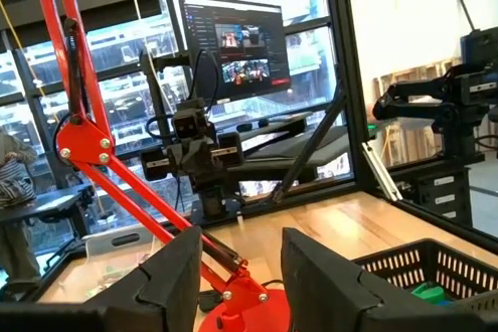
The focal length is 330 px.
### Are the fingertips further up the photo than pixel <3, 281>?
yes

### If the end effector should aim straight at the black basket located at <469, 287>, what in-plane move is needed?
right by 0.263 m; down by 0.162 m

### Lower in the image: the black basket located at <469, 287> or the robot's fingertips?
the black basket located at <469, 287>

